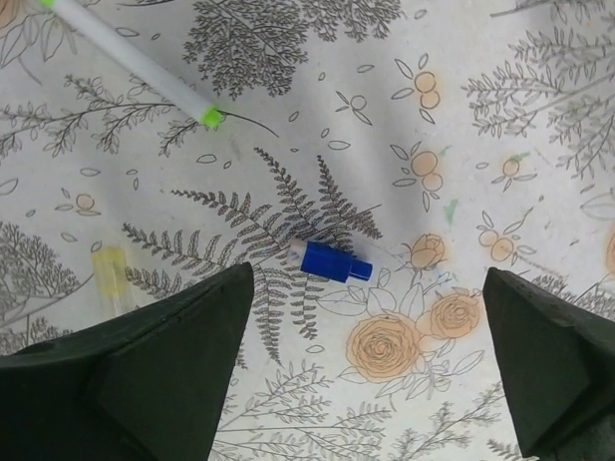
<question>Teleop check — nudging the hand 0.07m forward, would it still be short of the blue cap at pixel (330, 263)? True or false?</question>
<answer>false</answer>
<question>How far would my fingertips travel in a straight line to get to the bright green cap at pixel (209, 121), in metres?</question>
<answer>0.097</answer>
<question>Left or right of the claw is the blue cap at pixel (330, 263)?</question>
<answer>left</answer>
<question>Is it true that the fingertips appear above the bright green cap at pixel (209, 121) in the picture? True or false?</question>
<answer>false</answer>
